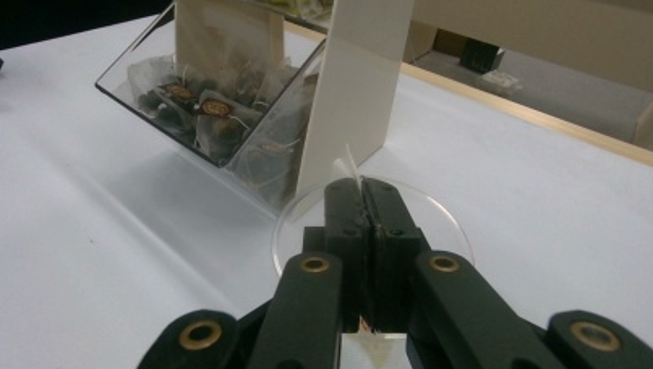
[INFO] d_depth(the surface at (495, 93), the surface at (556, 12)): 558 millimetres.
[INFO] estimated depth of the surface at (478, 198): 279 millimetres.
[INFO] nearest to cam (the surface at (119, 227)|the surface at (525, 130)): The surface at (119, 227).
